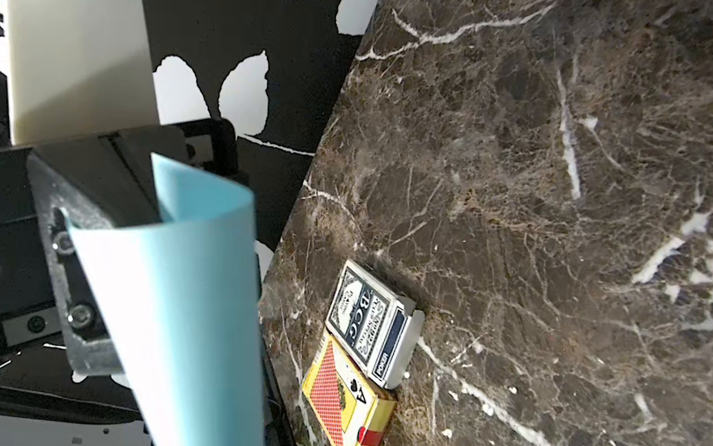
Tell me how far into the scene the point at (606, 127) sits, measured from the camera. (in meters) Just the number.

0.301

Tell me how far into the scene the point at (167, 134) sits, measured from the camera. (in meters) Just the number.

0.121

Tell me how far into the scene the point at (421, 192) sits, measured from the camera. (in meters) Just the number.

0.420

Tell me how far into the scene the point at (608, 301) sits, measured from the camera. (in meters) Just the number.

0.275

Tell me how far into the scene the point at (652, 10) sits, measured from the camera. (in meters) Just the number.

0.298

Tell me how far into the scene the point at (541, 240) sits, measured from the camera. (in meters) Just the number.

0.315

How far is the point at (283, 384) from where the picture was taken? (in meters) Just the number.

0.545

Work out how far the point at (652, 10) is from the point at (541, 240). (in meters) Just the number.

0.126

